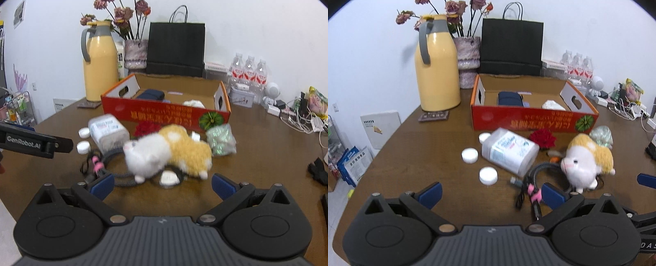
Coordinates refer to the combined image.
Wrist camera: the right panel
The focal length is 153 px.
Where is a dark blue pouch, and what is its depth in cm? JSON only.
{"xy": [509, 99], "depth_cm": 40.6}
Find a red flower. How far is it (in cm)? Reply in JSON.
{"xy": [542, 138], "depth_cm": 29.7}
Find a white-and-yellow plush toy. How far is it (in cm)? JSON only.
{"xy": [586, 161], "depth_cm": 20.0}
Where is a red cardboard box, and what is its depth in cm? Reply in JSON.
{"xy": [533, 120], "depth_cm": 34.1}
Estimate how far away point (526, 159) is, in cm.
23.5
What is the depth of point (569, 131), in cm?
36.4
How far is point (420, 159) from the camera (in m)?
0.285
